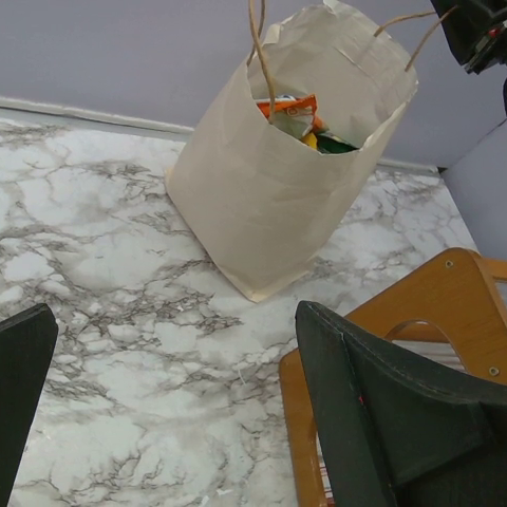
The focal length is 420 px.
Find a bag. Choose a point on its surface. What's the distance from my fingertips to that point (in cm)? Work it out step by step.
Where the fingertips would meet: pixel (174, 310), depth ≈ 14.9 cm
Bag: pixel (260, 198), depth ≈ 42.0 cm
Ahead = object depth − fingertip depth = 42.0 − 14.9 = 27.1 cm
Right of the fingertips ≈ 7.3 cm
Down from the fingertips ≈ -8.0 cm
Straight-line distance = √(ahead² + right² + down²) = √(27.1² + 7.3² + (-8.0)²) = 29.2 cm
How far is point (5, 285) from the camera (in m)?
0.496
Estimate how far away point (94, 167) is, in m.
0.622
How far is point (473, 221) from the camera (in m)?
0.879
